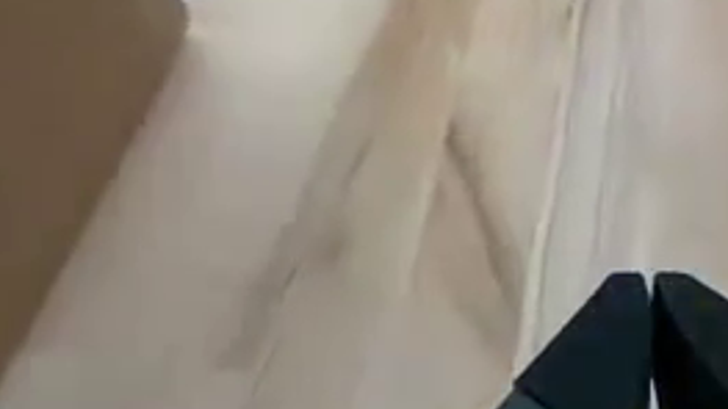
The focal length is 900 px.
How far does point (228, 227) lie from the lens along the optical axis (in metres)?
0.407

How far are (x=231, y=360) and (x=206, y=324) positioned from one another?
0.020m

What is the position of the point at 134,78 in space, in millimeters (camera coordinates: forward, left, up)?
(435, 100, 58)

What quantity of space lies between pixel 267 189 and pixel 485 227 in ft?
0.323

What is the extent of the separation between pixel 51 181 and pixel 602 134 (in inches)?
9.52

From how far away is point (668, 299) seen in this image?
0.092 m

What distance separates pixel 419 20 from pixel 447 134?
0.269 ft

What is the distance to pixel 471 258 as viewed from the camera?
392 millimetres

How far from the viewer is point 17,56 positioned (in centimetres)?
35.0

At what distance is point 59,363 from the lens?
0.372m

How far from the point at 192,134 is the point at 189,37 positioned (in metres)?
0.065

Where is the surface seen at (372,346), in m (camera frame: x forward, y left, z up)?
(0.368, -0.005, -0.056)

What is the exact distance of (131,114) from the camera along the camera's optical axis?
1.436 ft

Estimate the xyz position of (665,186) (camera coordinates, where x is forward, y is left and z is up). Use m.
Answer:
(0.412, -0.144, 0.008)

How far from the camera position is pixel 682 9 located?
1.605 feet

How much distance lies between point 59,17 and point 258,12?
13.7 centimetres

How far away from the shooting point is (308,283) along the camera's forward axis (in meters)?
0.388

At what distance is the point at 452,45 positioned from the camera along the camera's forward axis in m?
0.473
